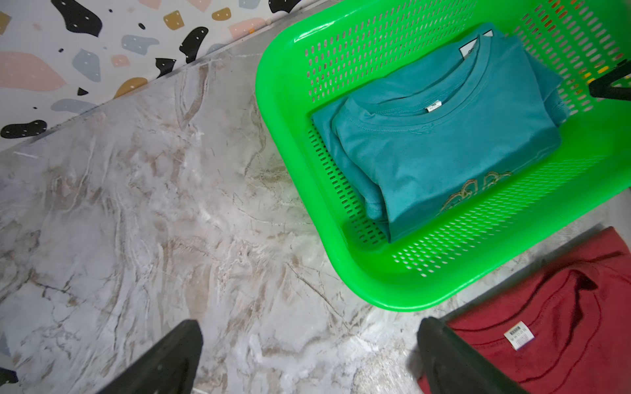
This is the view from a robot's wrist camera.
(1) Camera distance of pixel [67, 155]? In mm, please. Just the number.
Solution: 283
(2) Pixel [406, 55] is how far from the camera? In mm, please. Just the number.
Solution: 288
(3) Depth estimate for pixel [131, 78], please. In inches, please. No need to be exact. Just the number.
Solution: 12
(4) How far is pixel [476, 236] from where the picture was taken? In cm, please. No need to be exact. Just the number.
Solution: 20
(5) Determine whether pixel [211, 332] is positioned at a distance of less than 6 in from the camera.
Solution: no
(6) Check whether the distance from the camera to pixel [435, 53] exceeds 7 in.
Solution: yes
